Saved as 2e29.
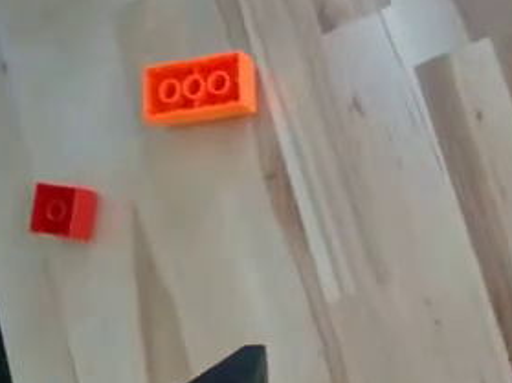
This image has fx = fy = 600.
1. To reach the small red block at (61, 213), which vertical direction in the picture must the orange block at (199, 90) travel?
down
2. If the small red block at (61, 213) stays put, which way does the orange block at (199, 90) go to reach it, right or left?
left
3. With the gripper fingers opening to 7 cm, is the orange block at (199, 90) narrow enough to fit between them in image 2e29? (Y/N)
Y
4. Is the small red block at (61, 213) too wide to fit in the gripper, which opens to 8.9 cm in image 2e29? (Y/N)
N
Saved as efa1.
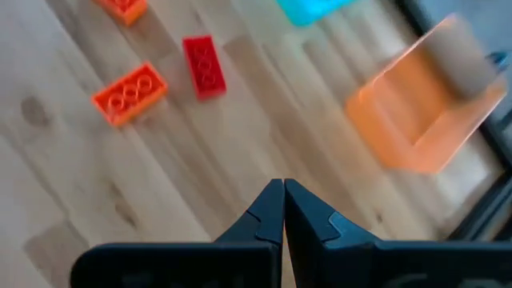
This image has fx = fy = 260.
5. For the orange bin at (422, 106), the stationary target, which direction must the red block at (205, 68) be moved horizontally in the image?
right
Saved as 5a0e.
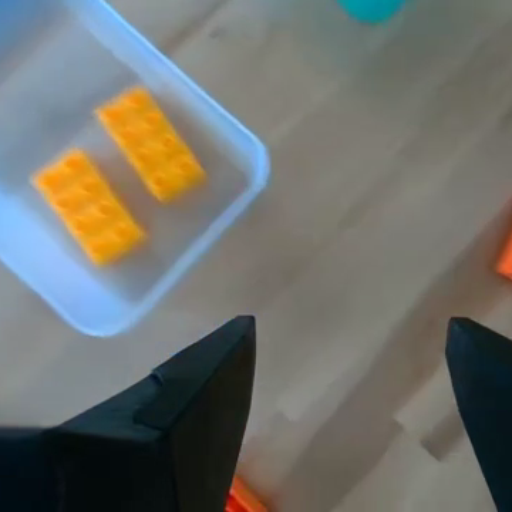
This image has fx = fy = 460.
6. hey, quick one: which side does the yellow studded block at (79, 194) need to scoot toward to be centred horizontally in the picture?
right
